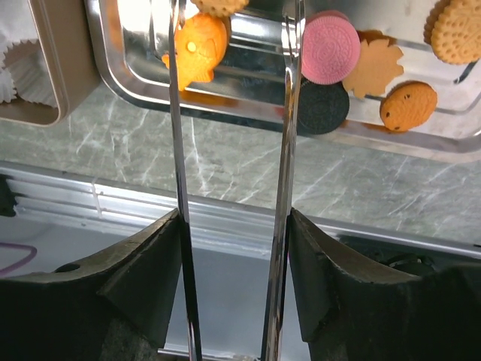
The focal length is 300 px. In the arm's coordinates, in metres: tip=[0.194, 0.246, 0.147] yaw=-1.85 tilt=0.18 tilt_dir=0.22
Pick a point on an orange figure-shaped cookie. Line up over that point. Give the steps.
Orange figure-shaped cookie: at (197, 47)
Spot straight below the gripper: (255, 95)
Gap right in the image: about -0.040 m
Gap up in the image: about 0.045 m
Image right, in the arm's axes = (cos(yaw), sin(yaw)) = (cos(-1.85), sin(-1.85)) = (-0.276, -0.961)
Image up, in the arm's axes = (-sin(yaw), cos(yaw)) = (0.961, -0.276)
Move = gap right * image right + gap up * image up = -0.040 * (-0.276, -0.961) + 0.045 * (0.961, -0.276) = (0.054, 0.026) m
Goal = tip + move = (0.194, 0.246) + (0.054, 0.026) = (0.248, 0.272) m
Length of the move = sqrt(0.054^2 + 0.026^2) = 0.060 m
Lined up already (within 0.02 m)? 0.060 >= 0.02, so no
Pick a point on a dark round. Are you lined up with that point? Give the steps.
Dark round: at (323, 107)
Spot straight below the gripper: (255, 95)
Gap right in the image: about 0.056 m
Gap up in the image: about 0.000 m
Image right, in the arm's axes = (cos(yaw), sin(yaw)) = (cos(-1.85), sin(-1.85)) = (-0.276, -0.961)
Image up, in the arm's axes = (-sin(yaw), cos(yaw)) = (0.961, -0.276)
Move = gap right * image right + gap up * image up = 0.056 * (-0.276, -0.961) + 0.000 * (0.961, -0.276) = (-0.015, -0.054) m
Goal = tip + move = (0.194, 0.246) + (-0.015, -0.054) = (0.179, 0.192) m
Length of the move = sqrt((-0.015)^2 + (-0.054)^2) = 0.056 m
Lined up (within 0.02 m)? 0.056 >= 0.02, so no
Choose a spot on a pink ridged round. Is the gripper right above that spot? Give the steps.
Pink ridged round: at (331, 49)
Spot straight below the gripper: (255, 95)
Gap right in the image: about 0.054 m
Gap up in the image: about 0.045 m
Image right, in the arm's axes = (cos(yaw), sin(yaw)) = (cos(-1.85), sin(-1.85)) = (-0.276, -0.961)
Image up, in the arm's axes = (-sin(yaw), cos(yaw)) = (0.961, -0.276)
Move = gap right * image right + gap up * image up = 0.054 * (-0.276, -0.961) + 0.045 * (0.961, -0.276) = (0.028, -0.064) m
Goal = tip + move = (0.194, 0.246) + (0.028, -0.064) = (0.222, 0.182) m
Length of the move = sqrt(0.028^2 + (-0.064)^2) = 0.070 m
Lined up (within 0.02 m)? 0.070 >= 0.02, so no
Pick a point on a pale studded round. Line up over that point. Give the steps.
Pale studded round: at (456, 31)
Spot straight below the gripper: (255, 95)
Gap right in the image: about 0.135 m
Gap up in the image: about 0.056 m
Image right, in the arm's axes = (cos(yaw), sin(yaw)) = (cos(-1.85), sin(-1.85)) = (-0.276, -0.961)
Image up, in the arm's axes = (-sin(yaw), cos(yaw)) = (0.961, -0.276)
Move = gap right * image right + gap up * image up = 0.135 * (-0.276, -0.961) + 0.056 * (0.961, -0.276) = (0.017, -0.145) m
Goal = tip + move = (0.194, 0.246) + (0.017, -0.145) = (0.211, 0.101) m
Length of the move = sqrt(0.017^2 + (-0.145)^2) = 0.146 m
Lined up already (within 0.02 m)? 0.146 >= 0.02, so no
